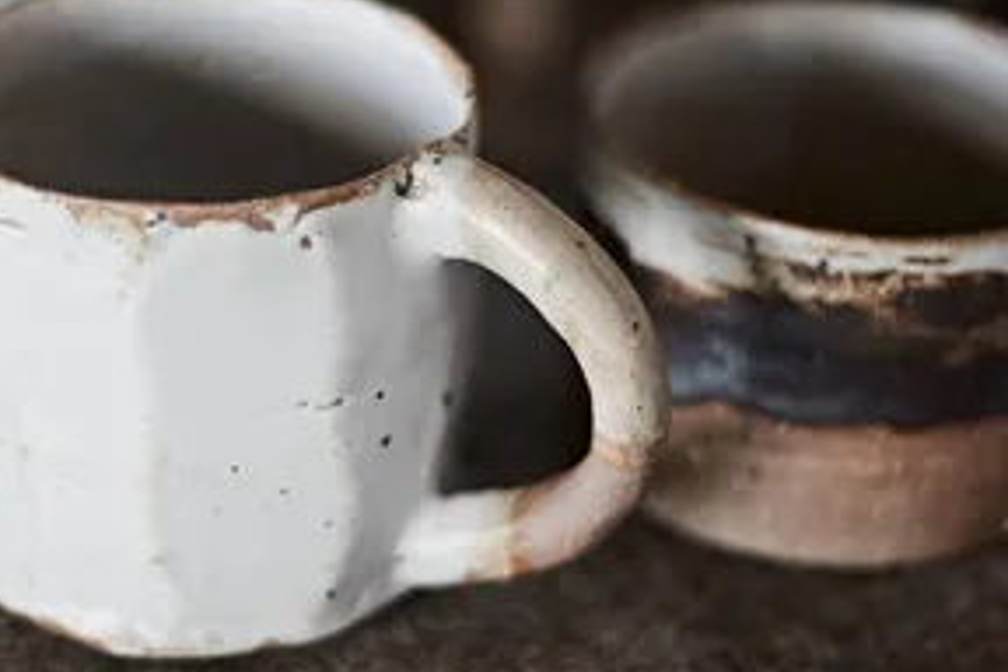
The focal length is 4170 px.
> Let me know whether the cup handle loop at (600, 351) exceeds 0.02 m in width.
yes
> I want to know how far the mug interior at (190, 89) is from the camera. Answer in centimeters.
It's 68.7 cm away.
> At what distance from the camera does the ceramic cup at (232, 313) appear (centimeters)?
Roughly 61.8 cm.
